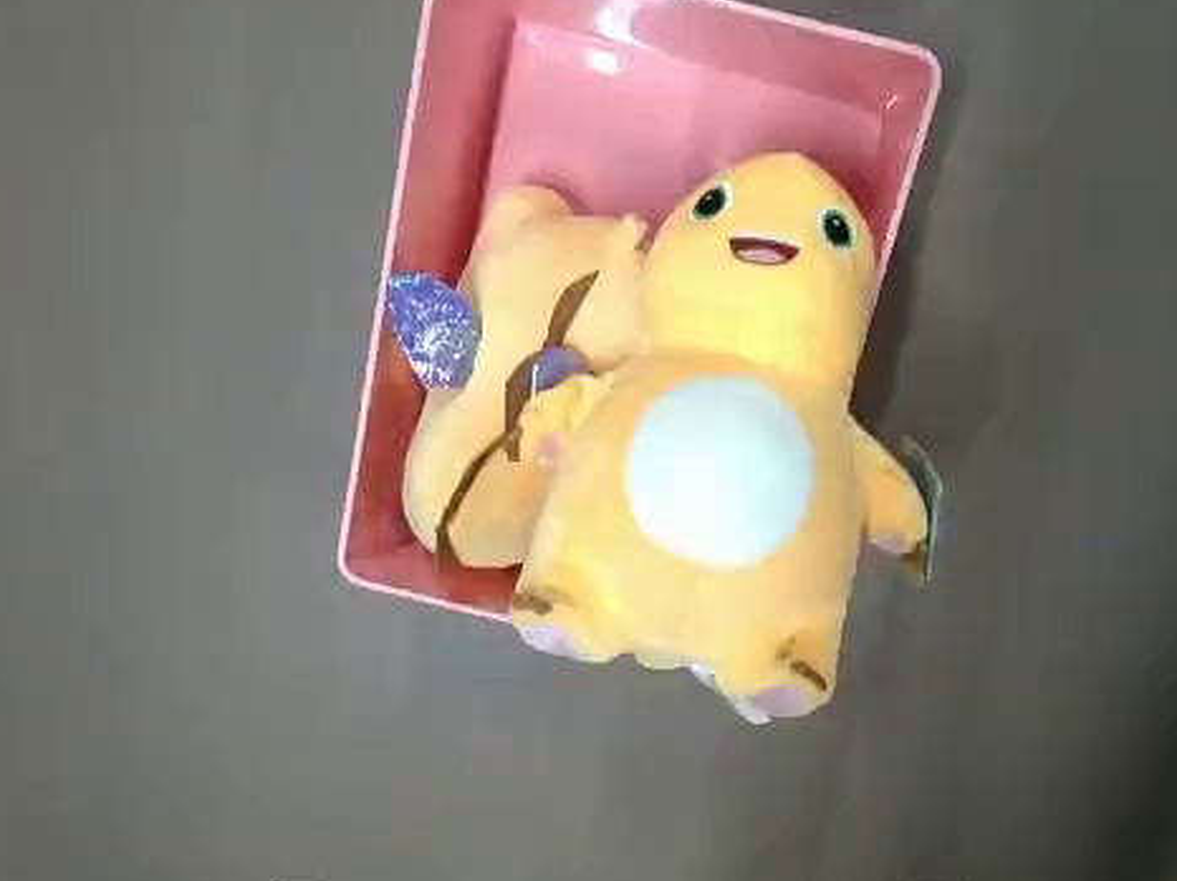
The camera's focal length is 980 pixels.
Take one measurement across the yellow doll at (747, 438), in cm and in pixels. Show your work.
True size ≈ 22.1 cm
Edges: (612, 657), (871, 238)
Apparent size = √((871 − 612)² + (657 − 238)²) = 493 px
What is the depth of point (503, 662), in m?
0.644
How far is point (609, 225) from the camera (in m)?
0.473
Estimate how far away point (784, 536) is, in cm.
39.6
